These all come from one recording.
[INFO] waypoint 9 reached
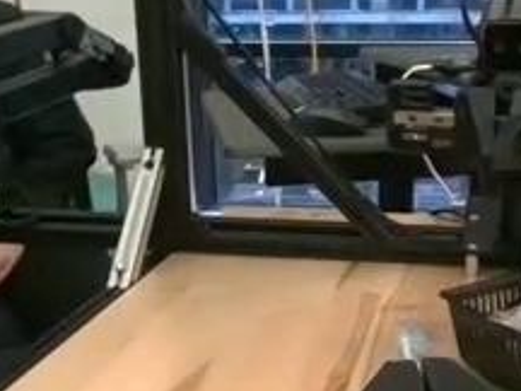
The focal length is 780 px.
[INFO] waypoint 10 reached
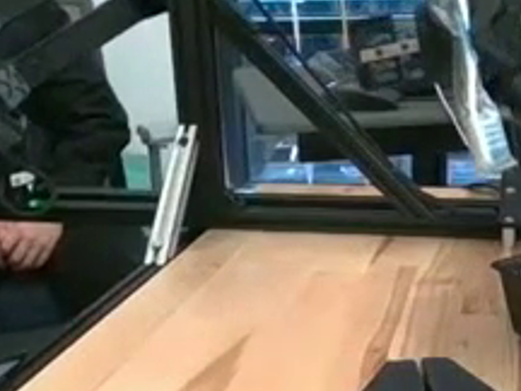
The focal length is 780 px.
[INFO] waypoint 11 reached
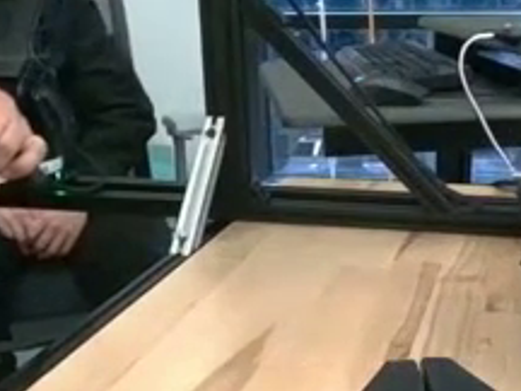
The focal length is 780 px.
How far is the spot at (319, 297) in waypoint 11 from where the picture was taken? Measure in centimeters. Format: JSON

{"result_cm": 64.0}

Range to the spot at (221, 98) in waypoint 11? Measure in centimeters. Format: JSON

{"result_cm": 83.3}

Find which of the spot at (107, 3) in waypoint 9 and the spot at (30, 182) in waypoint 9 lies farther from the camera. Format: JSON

{"result": "spot at (107, 3) in waypoint 9"}

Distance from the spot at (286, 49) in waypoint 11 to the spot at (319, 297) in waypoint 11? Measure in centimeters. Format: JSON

{"result_cm": 29.0}

